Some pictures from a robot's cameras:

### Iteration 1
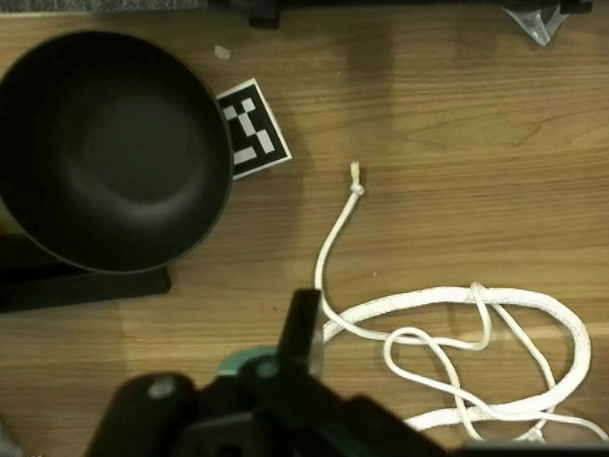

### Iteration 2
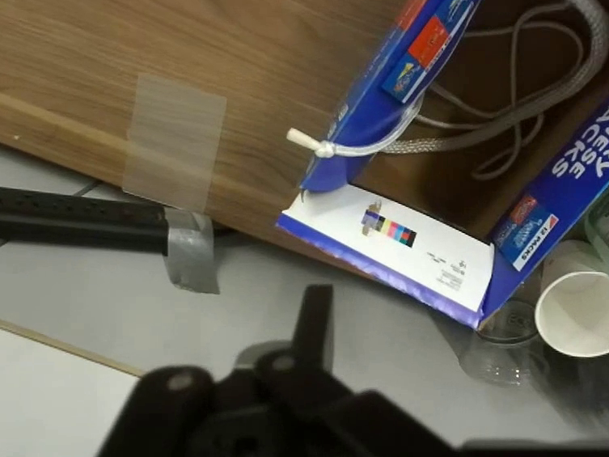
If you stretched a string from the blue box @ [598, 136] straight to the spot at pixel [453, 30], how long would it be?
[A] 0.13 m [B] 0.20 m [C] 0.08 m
[A] 0.13 m
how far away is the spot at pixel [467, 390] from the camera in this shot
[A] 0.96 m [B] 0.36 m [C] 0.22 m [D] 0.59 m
[D] 0.59 m
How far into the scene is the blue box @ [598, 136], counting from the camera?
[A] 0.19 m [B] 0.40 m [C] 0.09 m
[B] 0.40 m
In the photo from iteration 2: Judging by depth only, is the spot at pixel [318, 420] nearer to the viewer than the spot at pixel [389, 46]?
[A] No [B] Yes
[B] Yes
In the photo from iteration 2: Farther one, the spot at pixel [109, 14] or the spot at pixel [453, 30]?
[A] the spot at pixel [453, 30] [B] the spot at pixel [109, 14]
[B] the spot at pixel [109, 14]
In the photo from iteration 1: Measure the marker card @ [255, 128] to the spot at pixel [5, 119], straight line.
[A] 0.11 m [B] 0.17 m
[B] 0.17 m
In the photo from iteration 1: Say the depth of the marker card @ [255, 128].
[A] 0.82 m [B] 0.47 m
[B] 0.47 m
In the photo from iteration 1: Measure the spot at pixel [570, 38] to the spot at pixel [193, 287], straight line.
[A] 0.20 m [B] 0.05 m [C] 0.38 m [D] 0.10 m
[C] 0.38 m
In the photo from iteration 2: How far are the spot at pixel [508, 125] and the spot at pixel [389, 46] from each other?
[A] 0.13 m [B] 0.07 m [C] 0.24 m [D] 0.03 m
[C] 0.24 m
